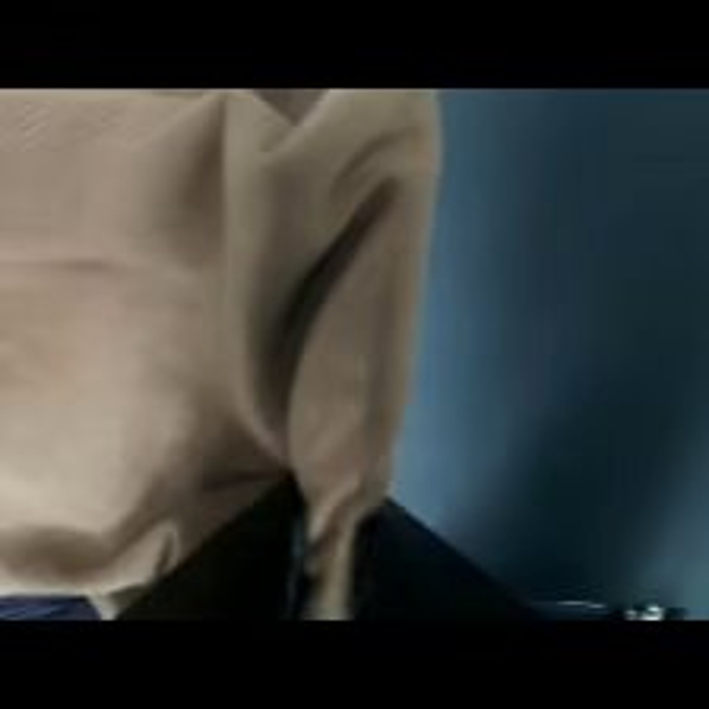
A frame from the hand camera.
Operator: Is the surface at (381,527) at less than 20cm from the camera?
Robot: Yes
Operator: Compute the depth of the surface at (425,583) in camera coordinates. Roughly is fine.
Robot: Around 11cm
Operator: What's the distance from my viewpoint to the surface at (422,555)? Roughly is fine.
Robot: Around 12cm
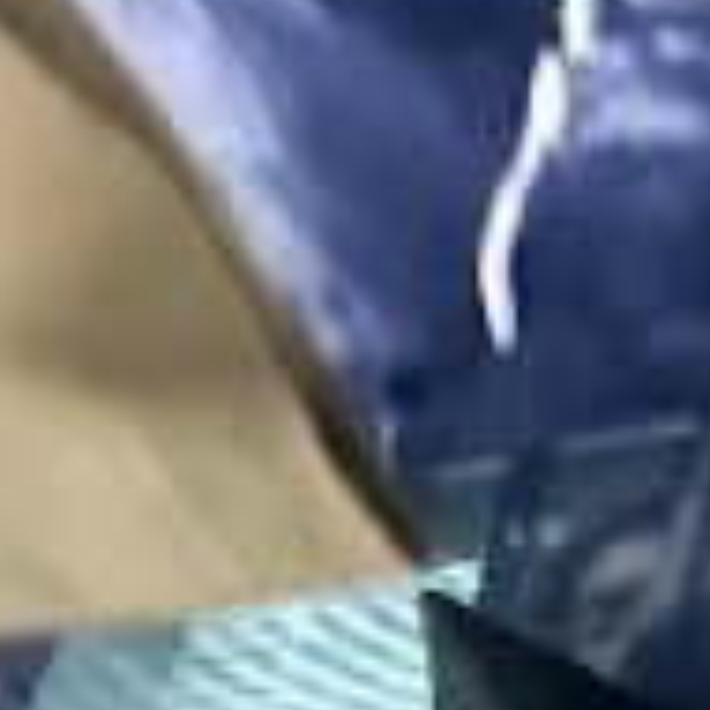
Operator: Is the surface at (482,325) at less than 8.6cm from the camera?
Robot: No
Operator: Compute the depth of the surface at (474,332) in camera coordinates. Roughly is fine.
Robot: Around 18cm
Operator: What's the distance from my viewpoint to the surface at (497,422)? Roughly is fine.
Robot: Around 19cm
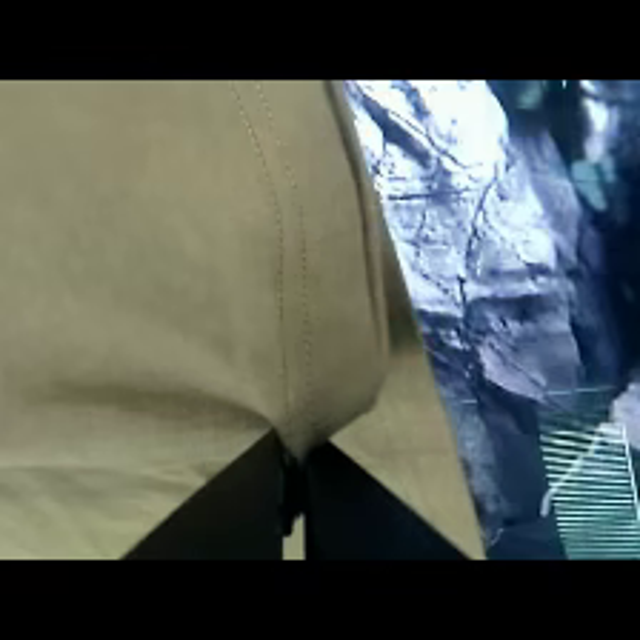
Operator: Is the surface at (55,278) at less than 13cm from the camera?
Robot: No
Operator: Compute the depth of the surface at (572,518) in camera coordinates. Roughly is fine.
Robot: Around 24cm
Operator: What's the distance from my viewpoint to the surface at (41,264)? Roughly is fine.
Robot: Around 21cm
